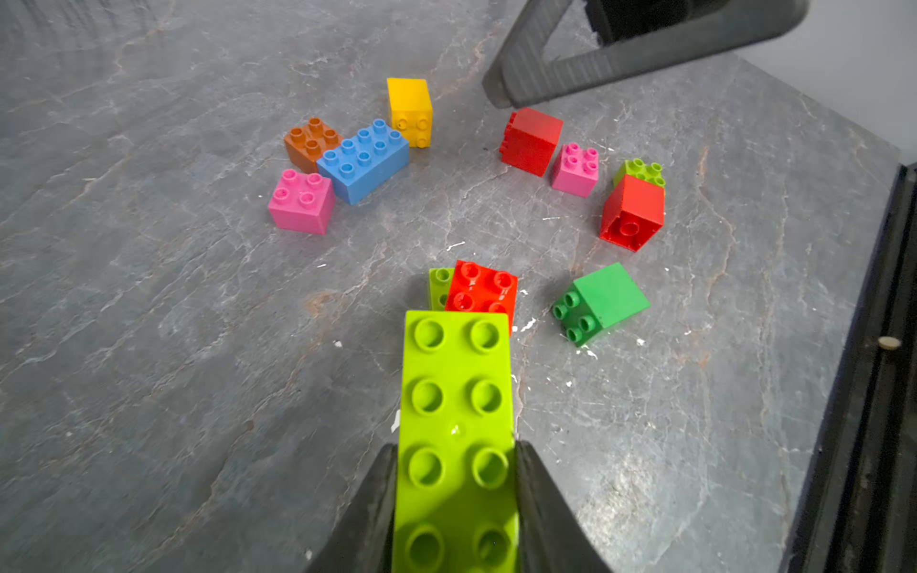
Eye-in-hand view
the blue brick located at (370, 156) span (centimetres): 7
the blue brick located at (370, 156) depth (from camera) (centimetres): 23
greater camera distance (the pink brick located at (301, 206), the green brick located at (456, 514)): pink brick
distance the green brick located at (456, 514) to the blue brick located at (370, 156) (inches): 8
